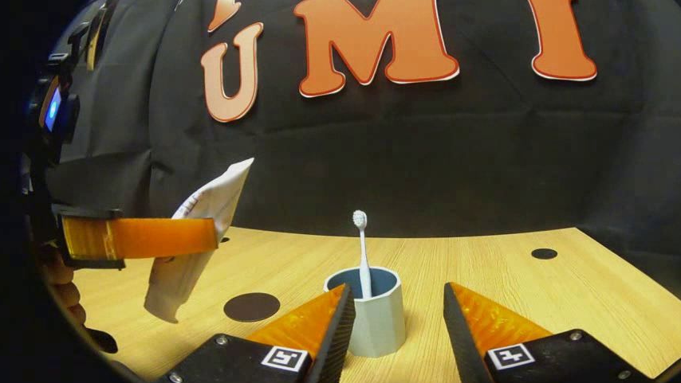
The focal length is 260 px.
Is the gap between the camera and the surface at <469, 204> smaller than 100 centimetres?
yes
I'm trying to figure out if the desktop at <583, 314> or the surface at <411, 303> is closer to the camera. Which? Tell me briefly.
The desktop at <583, 314> is nearer the lens.
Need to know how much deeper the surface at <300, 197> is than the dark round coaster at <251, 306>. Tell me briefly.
Around 34.8 centimetres deeper.
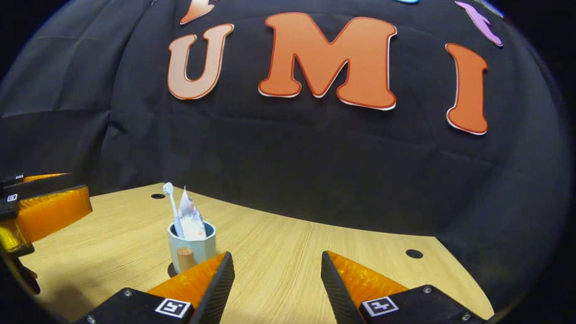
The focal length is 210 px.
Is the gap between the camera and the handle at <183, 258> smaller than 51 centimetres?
yes
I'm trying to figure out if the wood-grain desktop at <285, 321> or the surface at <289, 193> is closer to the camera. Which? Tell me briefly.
The wood-grain desktop at <285, 321> is nearer the lens.
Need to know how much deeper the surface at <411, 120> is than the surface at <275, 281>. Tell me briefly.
Around 11.1 centimetres deeper.
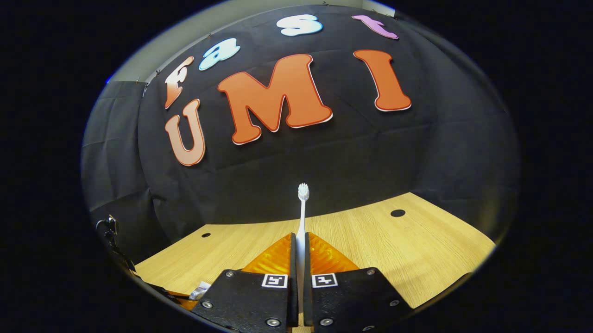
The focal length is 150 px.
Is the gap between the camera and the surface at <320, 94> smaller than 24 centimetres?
no
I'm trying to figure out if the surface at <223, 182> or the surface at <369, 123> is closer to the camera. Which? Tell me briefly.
The surface at <369, 123> is nearer the lens.
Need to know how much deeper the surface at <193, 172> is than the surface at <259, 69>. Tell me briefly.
Around 19.6 centimetres deeper.
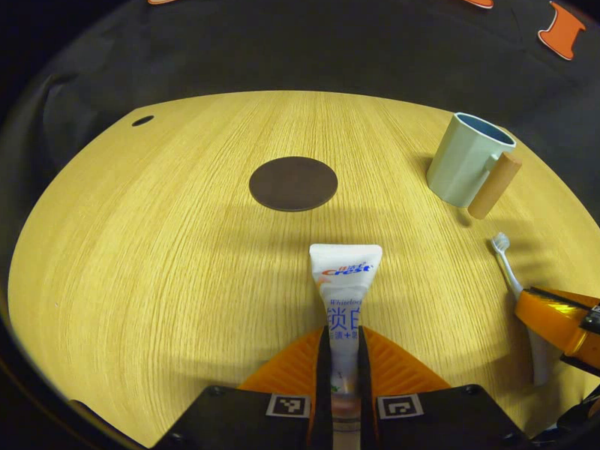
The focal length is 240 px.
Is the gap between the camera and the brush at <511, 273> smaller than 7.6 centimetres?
no
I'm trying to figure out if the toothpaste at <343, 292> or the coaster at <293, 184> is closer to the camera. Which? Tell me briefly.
The toothpaste is nearer the lens.
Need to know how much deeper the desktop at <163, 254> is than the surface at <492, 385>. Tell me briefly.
Around 9.2 centimetres deeper.
